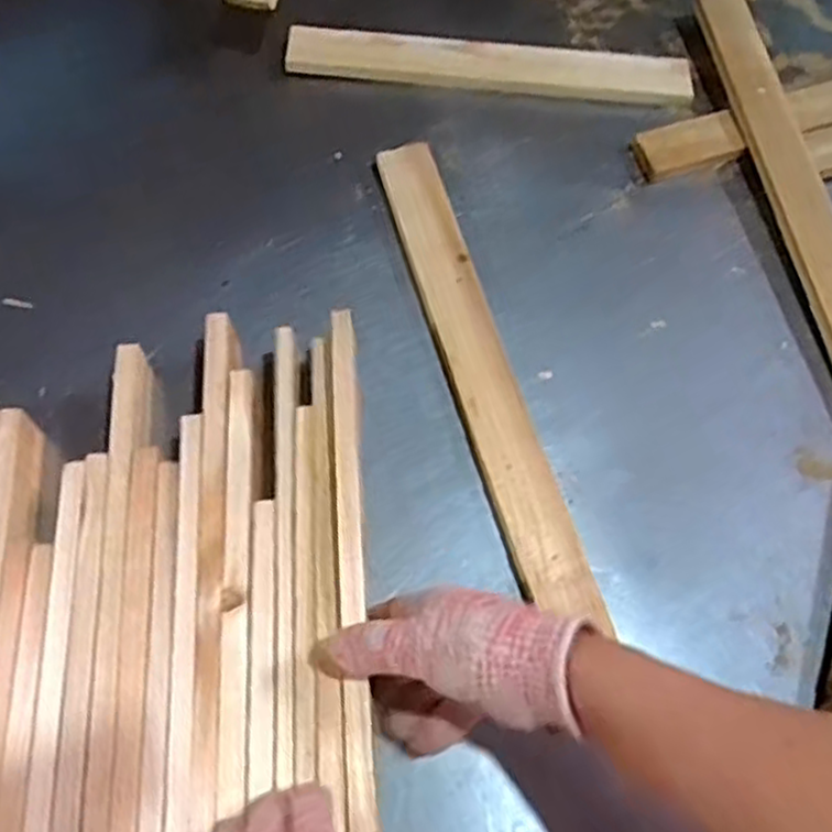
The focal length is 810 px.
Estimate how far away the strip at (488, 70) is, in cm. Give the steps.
Opposite edges: (284, 47), (692, 85)
Actual size: about 40.5 cm
Size in pixels = sqrt((692 - 284)^2 + (85 - 47)^2) = 410 px
Depth = focal length * actual size / size in pixels = 810 * 40.5 / 410 = 80.0 cm
